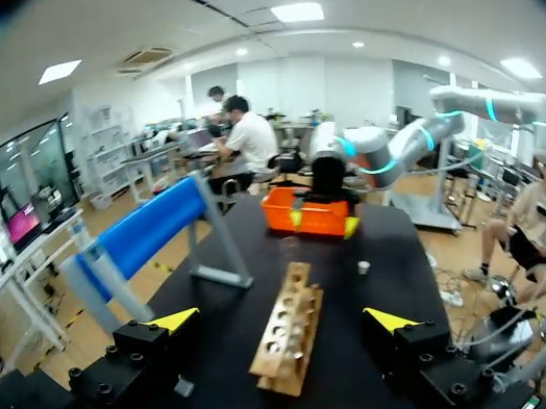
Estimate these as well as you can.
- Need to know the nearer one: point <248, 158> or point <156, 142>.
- point <248, 158>
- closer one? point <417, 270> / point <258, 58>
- point <417, 270>
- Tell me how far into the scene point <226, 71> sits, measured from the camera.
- 5.09 meters
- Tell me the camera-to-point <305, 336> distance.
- 0.34 meters
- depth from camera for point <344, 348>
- 0.32 meters
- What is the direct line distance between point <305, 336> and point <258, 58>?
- 5.83 meters
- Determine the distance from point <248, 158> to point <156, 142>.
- 2.23 meters
